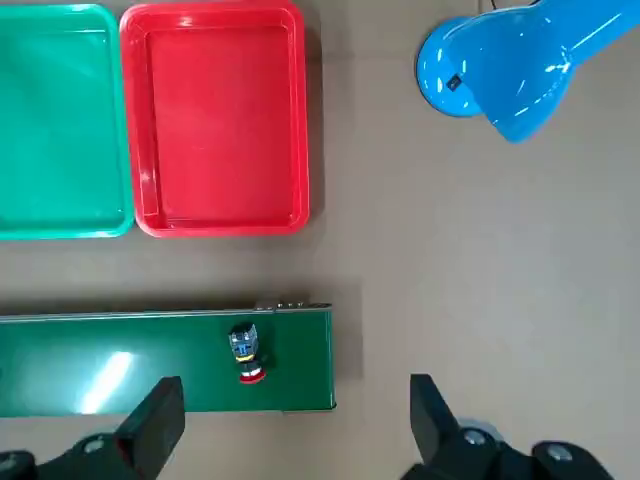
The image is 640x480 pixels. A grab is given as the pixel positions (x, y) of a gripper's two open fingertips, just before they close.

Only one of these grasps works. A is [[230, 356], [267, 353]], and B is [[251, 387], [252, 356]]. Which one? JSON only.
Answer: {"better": "A", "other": "finger_hits_object"}

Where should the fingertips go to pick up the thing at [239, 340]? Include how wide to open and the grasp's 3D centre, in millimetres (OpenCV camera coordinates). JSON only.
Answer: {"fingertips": [[232, 356], [265, 352]], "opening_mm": 48, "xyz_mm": [-104, 163, 557]}

